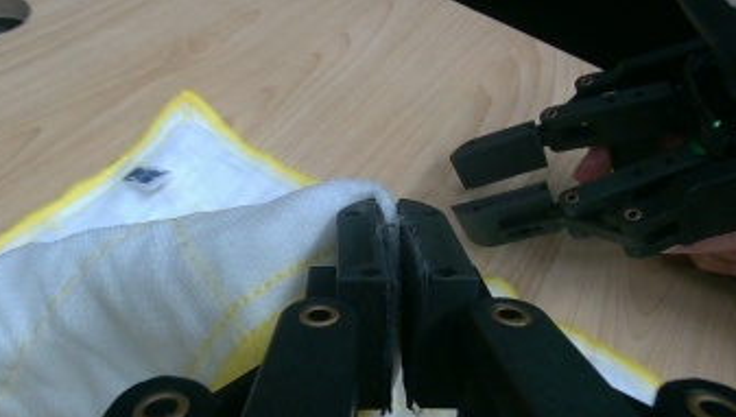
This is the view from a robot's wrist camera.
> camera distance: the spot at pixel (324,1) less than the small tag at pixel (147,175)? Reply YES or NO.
NO
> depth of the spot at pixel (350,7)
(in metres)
around 0.349 metres
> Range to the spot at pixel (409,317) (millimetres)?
around 86 millimetres
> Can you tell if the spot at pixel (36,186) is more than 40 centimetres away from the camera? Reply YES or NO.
NO
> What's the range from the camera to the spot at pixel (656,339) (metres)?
around 0.216 metres
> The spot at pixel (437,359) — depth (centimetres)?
around 8.0 centimetres
